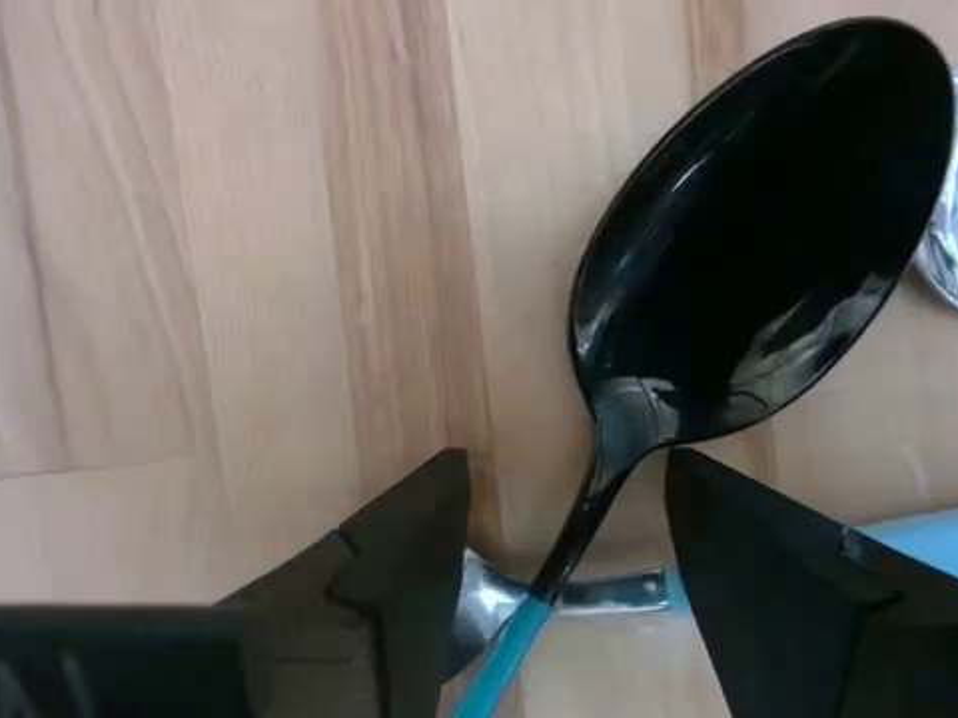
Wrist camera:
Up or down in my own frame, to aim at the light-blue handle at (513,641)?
down
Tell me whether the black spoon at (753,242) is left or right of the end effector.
right
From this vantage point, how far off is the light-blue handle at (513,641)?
0.10 meters
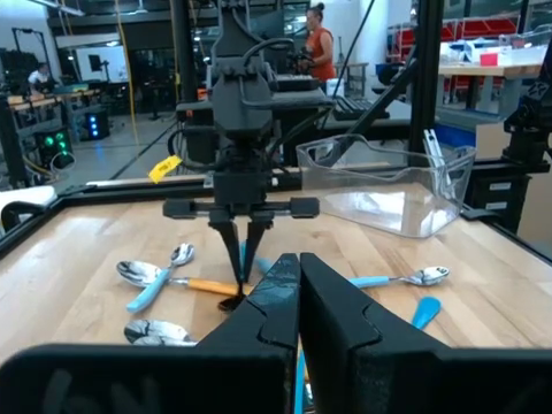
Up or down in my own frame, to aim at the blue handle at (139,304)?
down
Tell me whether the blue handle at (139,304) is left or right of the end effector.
left
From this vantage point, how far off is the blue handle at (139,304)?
0.40 meters
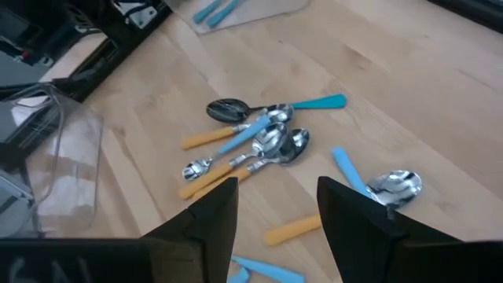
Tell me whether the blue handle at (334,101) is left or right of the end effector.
right
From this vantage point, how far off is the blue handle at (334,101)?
0.35 meters
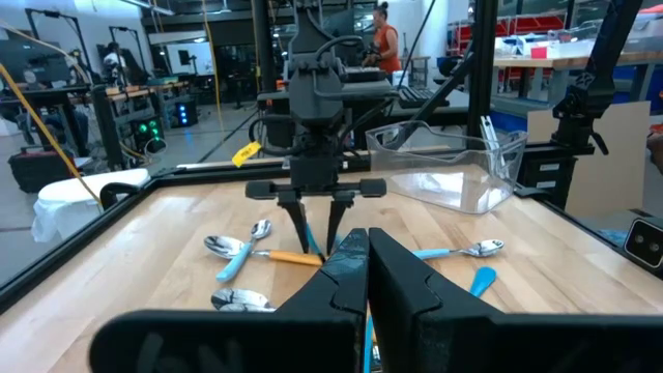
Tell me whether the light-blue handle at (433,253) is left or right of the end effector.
right
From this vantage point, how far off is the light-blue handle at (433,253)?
0.42 meters
